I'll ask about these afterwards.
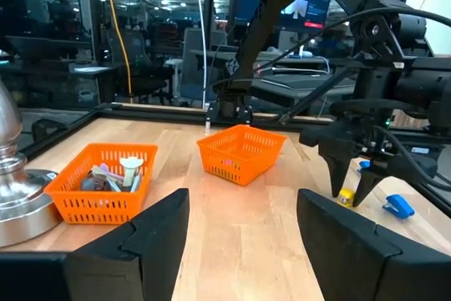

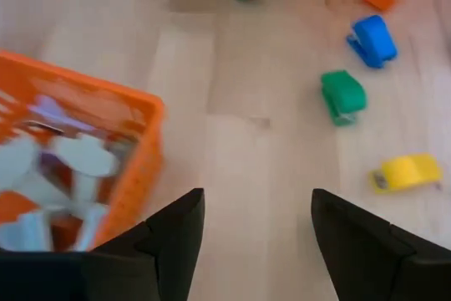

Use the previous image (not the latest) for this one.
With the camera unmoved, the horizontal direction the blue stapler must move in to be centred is left.
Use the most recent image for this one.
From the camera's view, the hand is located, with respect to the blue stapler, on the left.
